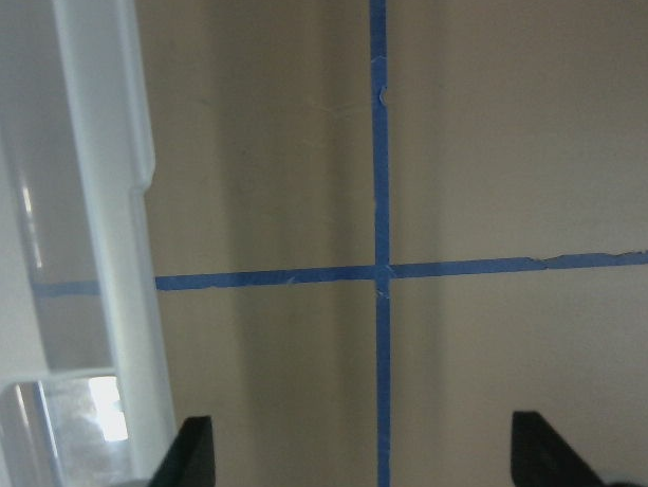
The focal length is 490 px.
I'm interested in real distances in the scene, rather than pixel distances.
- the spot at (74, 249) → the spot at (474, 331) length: 11 inches
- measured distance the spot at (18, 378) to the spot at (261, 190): 8 inches
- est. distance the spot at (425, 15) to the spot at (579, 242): 7 inches
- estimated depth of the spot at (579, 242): 13 inches
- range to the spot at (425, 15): 12 inches
